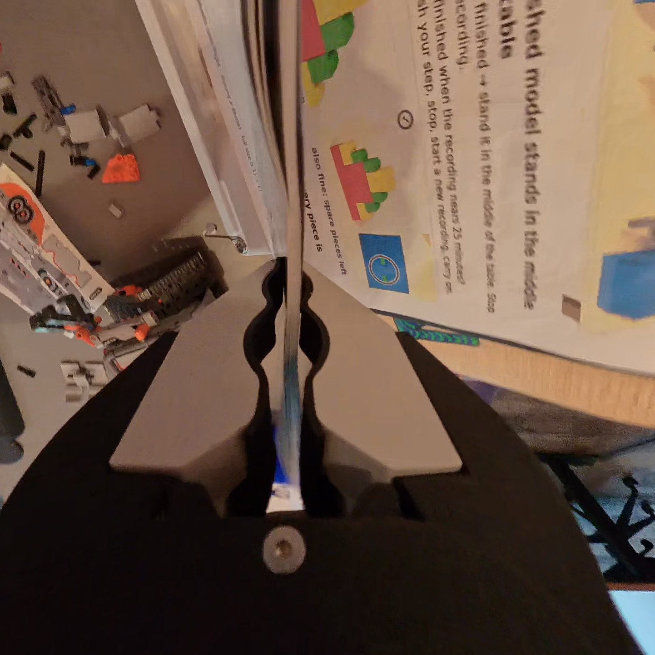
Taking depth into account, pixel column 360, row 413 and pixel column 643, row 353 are 4.4in apart.
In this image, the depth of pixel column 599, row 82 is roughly 3.9in.
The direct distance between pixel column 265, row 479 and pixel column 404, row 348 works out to 10.0in.
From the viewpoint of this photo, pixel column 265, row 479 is 12.1in away.
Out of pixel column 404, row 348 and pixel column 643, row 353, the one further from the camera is pixel column 643, row 353.
